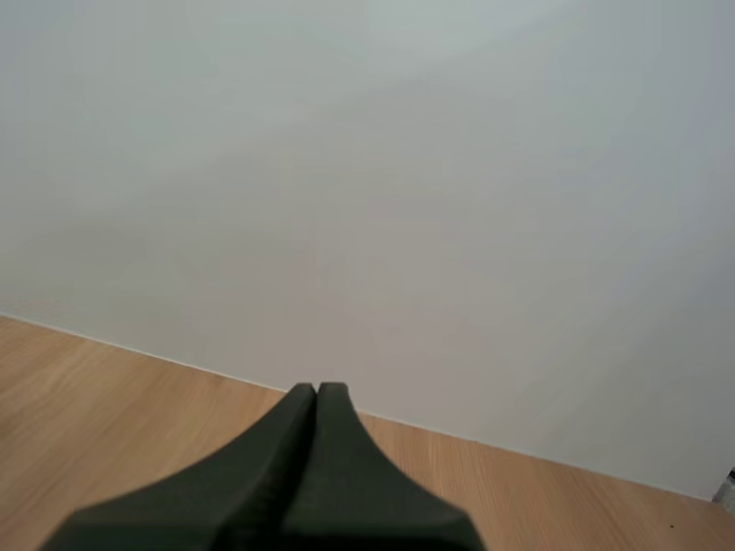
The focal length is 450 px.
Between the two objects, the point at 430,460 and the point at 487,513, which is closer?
the point at 487,513

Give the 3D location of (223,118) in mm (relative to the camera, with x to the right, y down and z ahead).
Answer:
(-120, -132, 361)

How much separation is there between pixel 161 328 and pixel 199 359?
0.153 feet

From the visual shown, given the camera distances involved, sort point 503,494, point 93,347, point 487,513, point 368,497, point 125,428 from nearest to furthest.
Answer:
point 368,497, point 125,428, point 487,513, point 503,494, point 93,347

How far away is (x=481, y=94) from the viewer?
34.8cm

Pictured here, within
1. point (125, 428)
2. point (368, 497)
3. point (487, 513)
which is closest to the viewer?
point (368, 497)

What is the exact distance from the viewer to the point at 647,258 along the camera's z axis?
0.390 m

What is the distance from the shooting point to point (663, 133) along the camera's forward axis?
354mm

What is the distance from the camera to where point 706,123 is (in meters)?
0.351

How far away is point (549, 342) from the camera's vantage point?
41.9 cm

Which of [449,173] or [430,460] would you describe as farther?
[430,460]

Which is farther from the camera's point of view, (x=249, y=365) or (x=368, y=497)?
(x=249, y=365)

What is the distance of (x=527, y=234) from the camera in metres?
0.385

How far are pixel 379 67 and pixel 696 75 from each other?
0.799 feet

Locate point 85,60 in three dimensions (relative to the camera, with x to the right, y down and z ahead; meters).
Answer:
(-0.226, -0.175, 0.350)

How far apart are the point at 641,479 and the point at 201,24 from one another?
0.598 m

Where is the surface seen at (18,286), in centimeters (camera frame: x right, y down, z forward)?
(-33.4, 0.6, 41.9)

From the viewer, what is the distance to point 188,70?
1.148 ft

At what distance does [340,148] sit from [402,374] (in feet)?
0.719

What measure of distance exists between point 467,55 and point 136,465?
38.8cm

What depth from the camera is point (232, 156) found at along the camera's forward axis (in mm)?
371

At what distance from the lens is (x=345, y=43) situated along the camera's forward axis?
0.339 metres

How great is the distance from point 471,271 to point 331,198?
0.139 metres
